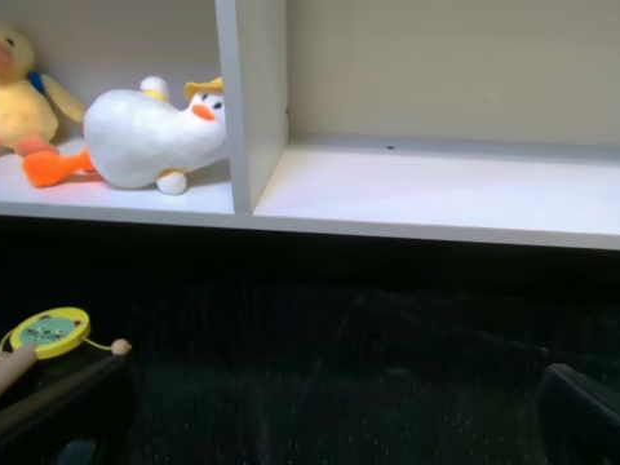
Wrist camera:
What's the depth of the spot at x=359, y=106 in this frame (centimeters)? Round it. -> 46
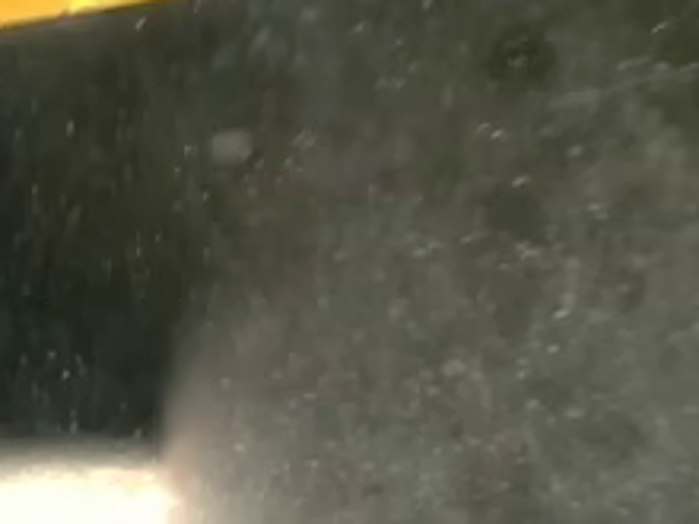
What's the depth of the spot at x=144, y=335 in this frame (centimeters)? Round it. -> 18
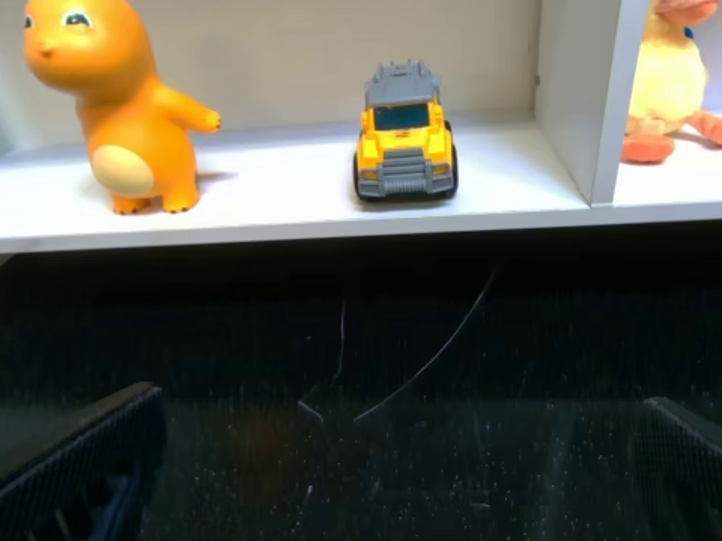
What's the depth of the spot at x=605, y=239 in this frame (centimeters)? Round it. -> 41
